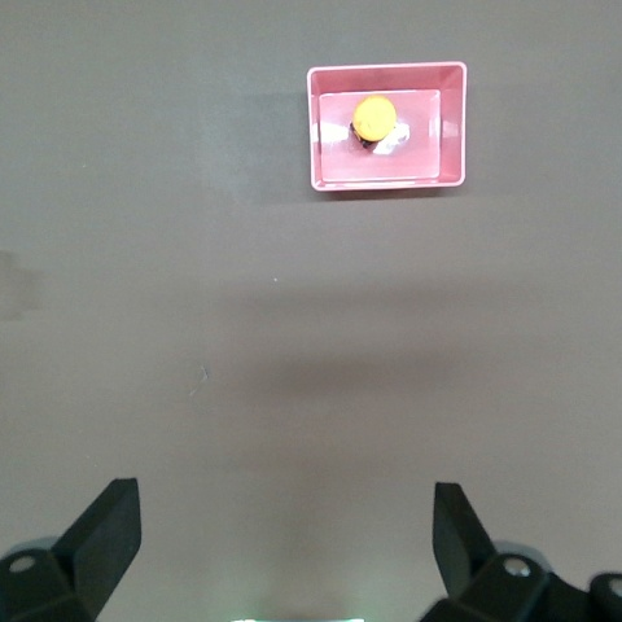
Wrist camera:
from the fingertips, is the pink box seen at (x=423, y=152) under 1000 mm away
yes
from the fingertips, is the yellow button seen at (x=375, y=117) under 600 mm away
yes
